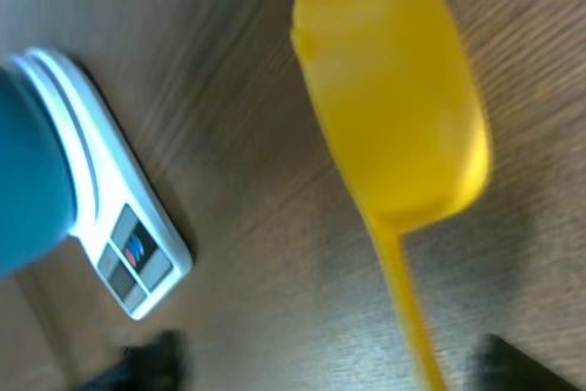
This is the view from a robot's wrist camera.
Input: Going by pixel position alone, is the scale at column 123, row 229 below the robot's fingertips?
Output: No.
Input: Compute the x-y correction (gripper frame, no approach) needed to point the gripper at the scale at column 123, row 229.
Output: 6.3in to the left; 2.3in down.
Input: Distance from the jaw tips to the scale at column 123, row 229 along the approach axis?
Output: 7.0in.
